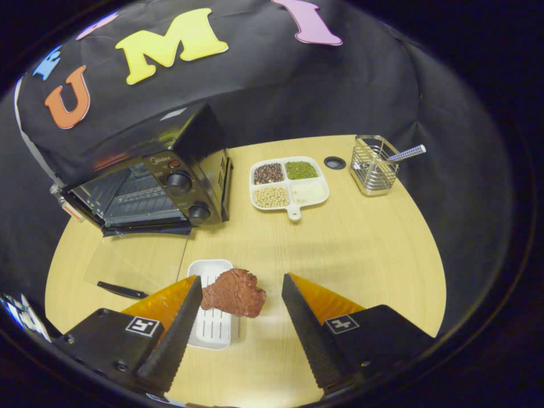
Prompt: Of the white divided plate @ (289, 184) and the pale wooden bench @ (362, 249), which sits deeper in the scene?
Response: the white divided plate

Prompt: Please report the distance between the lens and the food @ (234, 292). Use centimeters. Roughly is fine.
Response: 17 centimeters

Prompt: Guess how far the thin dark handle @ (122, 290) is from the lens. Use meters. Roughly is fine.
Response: 0.20 meters

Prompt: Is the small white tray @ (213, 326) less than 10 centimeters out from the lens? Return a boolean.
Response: false

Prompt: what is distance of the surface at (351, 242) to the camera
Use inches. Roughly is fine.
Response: 11 inches

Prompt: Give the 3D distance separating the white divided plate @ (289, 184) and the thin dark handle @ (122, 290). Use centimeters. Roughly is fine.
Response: 40 centimeters

